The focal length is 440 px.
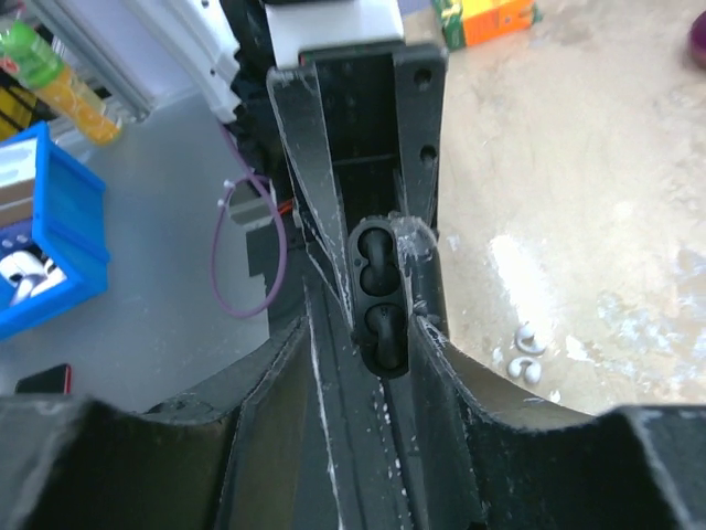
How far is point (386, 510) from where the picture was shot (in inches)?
14.60

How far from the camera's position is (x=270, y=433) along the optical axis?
0.268ft

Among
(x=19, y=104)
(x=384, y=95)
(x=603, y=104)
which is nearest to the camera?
(x=384, y=95)

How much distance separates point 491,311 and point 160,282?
0.404 meters

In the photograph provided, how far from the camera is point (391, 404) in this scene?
41.1cm

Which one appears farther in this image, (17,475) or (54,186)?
(54,186)

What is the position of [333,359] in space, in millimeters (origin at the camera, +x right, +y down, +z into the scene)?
(-29, 89, 442)

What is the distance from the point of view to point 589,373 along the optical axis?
376 millimetres

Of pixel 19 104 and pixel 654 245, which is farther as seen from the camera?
pixel 19 104

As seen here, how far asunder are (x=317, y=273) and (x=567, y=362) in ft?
0.880

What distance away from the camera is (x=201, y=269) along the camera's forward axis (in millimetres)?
540

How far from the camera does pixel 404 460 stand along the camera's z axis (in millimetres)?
386

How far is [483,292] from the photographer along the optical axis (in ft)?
1.426

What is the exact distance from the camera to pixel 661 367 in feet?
1.193

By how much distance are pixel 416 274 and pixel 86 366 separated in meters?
0.523

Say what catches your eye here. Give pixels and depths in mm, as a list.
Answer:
- beige table (574, 198): 451 mm
- charging case (381, 298): 177 mm
- wireless bluetooth earbuds (527, 370): 383 mm

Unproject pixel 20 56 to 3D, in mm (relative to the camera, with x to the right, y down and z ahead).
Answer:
(-453, -285, 569)

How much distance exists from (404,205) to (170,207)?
50.6 cm
